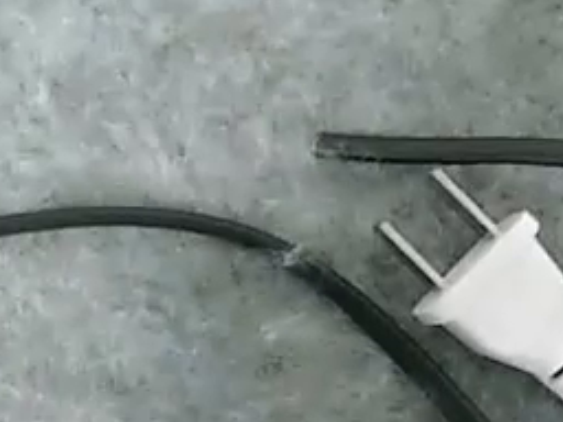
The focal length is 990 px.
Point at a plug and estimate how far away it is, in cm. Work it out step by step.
Position in the image: (504, 302)
Opposite edges: (486, 355), (549, 254)
Span in pixels = √((549 − 486)² + (355 − 254)²) = 119 px
Real span ≈ 2.0 cm
Depth = focal length × real span ÷ span in pixels = 990 × 2.0 ÷ 119 = 16.6 cm
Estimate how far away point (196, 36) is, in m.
0.174
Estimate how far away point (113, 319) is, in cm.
17.2
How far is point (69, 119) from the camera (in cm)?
17.2
